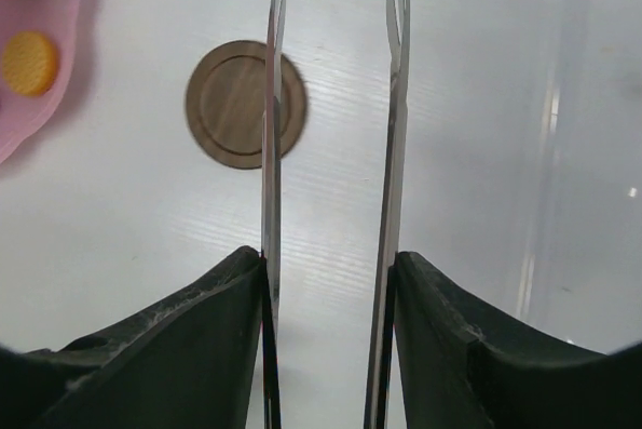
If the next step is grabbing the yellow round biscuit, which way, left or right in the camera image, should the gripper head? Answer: left
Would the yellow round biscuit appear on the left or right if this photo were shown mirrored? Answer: right
